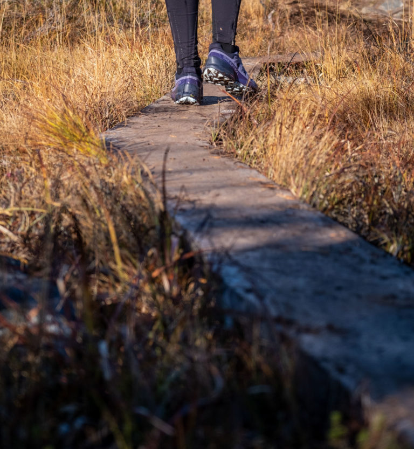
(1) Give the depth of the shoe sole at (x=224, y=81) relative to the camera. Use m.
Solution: Estimated at 2.636 metres.
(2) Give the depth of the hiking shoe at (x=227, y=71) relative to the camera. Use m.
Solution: Estimated at 2.608 metres.
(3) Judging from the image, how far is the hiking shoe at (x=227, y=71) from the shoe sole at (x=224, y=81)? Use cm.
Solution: Estimated: 4.1 centimetres.
